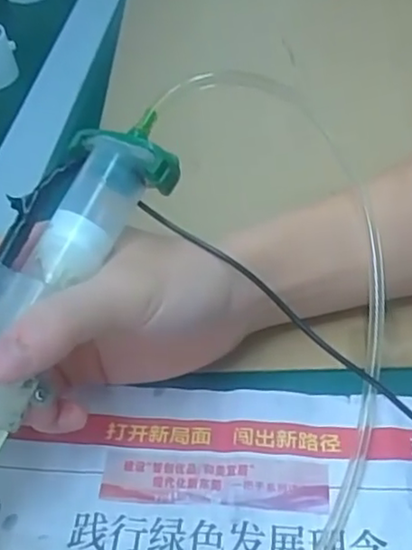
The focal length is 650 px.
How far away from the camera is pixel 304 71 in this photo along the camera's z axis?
805mm

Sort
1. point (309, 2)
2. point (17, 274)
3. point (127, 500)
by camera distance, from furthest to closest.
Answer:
point (309, 2)
point (127, 500)
point (17, 274)

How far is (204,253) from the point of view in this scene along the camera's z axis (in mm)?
282

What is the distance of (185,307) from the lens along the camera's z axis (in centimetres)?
26.2

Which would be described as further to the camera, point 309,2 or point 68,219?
point 309,2

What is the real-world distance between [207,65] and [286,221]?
629 mm

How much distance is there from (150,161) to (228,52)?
653mm

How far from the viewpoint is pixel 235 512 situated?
0.879ft

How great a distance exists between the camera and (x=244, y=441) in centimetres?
29.1

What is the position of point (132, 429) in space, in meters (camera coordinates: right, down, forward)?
(-0.035, 0.072, 0.300)

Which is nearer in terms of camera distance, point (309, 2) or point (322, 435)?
point (322, 435)

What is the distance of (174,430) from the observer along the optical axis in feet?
0.978

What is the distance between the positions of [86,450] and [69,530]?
0.037 m

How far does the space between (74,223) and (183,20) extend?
0.629 meters

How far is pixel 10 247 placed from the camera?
253 mm

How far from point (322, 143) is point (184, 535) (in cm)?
71.2

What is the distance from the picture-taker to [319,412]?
30.5 cm

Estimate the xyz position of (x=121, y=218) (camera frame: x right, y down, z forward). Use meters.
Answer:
(-0.037, -0.025, 0.288)

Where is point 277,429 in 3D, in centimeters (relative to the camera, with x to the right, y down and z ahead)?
(3.3, 7.1, 29.4)

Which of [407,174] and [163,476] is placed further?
[407,174]

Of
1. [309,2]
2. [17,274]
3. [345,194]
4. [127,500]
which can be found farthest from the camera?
[309,2]

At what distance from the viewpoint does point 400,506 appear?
266mm

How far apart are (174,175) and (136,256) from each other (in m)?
0.036
